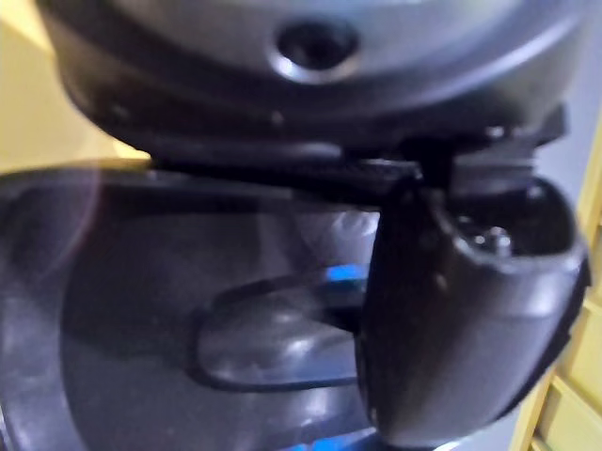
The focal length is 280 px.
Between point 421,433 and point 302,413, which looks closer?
point 421,433

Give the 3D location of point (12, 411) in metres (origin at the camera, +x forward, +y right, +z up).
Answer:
(0.078, -0.088, -0.050)

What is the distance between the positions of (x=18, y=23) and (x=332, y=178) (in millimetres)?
184

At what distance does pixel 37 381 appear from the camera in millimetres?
81

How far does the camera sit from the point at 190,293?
0.273 ft

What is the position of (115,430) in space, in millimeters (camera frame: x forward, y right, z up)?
(93, -67, -64)

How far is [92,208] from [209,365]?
0.06 metres

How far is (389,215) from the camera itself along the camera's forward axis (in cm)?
6.4

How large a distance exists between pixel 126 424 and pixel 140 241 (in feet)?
0.22

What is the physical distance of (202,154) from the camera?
5.6 centimetres

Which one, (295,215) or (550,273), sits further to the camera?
(295,215)

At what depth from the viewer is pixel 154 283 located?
8.0 centimetres

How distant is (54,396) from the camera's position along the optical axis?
0.08m

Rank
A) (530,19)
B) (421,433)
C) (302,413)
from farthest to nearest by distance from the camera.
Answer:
(302,413)
(421,433)
(530,19)

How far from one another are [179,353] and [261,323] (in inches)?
1.08

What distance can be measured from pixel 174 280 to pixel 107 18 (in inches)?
2.41

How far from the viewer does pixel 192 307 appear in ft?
0.28

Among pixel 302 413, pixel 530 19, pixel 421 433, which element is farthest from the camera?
pixel 302 413

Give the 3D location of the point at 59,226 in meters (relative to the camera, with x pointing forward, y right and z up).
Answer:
(0.070, -0.064, 0.003)

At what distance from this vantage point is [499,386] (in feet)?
0.19

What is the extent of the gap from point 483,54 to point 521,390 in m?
0.06

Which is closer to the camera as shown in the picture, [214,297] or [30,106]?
[214,297]

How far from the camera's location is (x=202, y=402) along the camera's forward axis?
97 millimetres
